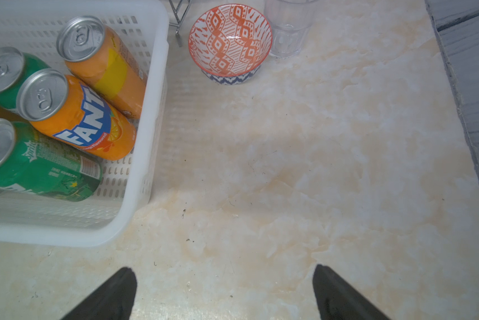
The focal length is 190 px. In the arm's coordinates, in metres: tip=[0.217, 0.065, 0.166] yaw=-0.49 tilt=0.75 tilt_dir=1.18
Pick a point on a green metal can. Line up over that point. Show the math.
Green metal can: at (14, 159)
Where the gripper would land: (237, 237)
Error right in the picture ~ -0.198 m
Error up in the picture ~ 0.069 m
Picture right, in the arm's axes = (cos(yaw), sin(yaw)) = (cos(-0.49), sin(-0.49)) = (0.882, -0.471)
Picture up, in the arm's axes = (-sin(yaw), cos(yaw)) = (0.471, 0.882)
Move = error right * picture right + error up * picture up = -0.198 * (0.882, -0.471) + 0.069 * (0.471, 0.882) = (-0.142, 0.154) m
Target = tip + move = (0.217, 0.065) + (-0.142, 0.154) = (0.075, 0.219) m
Length of the move = sqrt((-0.142)**2 + 0.154**2) = 0.209 m
Lined up already (within 0.02 m)? 0.209 >= 0.02, so no
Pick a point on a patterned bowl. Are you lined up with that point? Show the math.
Patterned bowl: at (229, 40)
Where the gripper would land: (237, 237)
Error right in the picture ~ -0.007 m
Error up in the picture ~ 0.277 m
Picture right, in the arm's axes = (cos(yaw), sin(yaw)) = (cos(-0.49), sin(-0.49)) = (0.882, -0.471)
Picture up, in the arm's axes = (-sin(yaw), cos(yaw)) = (0.471, 0.882)
Move = error right * picture right + error up * picture up = -0.007 * (0.882, -0.471) + 0.277 * (0.471, 0.882) = (0.124, 0.248) m
Target = tip + move = (0.217, 0.065) + (0.124, 0.248) = (0.341, 0.313) m
Length of the move = sqrt(0.124**2 + 0.248**2) = 0.277 m
Lined up (within 0.02 m)? 0.277 >= 0.02, so no
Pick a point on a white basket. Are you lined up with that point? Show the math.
White basket: at (17, 218)
Where the gripper would land: (237, 237)
Error right in the picture ~ -0.210 m
Error up in the picture ~ 0.022 m
Picture right, in the arm's axes = (cos(yaw), sin(yaw)) = (cos(-0.49), sin(-0.49)) = (0.882, -0.471)
Picture up, in the arm's axes = (-sin(yaw), cos(yaw)) = (0.471, 0.882)
Move = error right * picture right + error up * picture up = -0.210 * (0.882, -0.471) + 0.022 * (0.471, 0.882) = (-0.175, 0.118) m
Target = tip + move = (0.217, 0.065) + (-0.175, 0.118) = (0.042, 0.183) m
Length of the move = sqrt((-0.175)**2 + 0.118**2) = 0.211 m
Lined up (within 0.02 m)? 0.211 >= 0.02, so no
